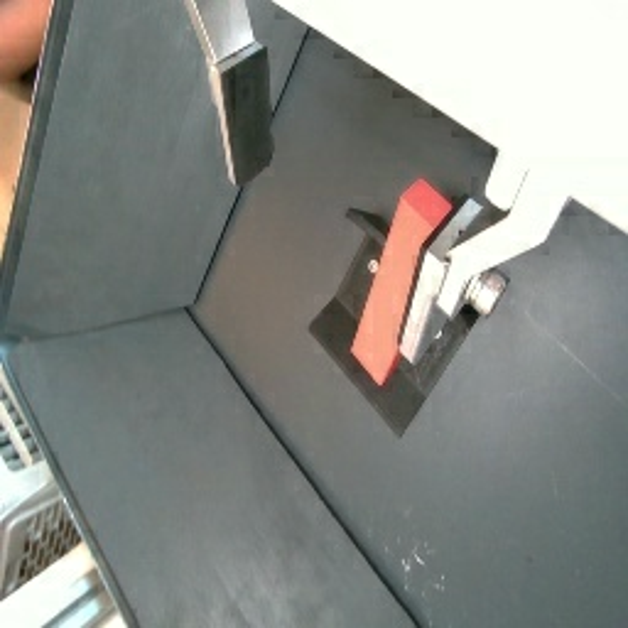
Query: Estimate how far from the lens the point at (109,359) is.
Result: approx. 0.486 meters
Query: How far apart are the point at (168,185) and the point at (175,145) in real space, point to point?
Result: approx. 0.036 meters
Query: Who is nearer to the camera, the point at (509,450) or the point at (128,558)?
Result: the point at (509,450)
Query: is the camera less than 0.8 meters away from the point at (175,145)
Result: yep
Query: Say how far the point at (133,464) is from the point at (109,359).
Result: approx. 0.113 meters
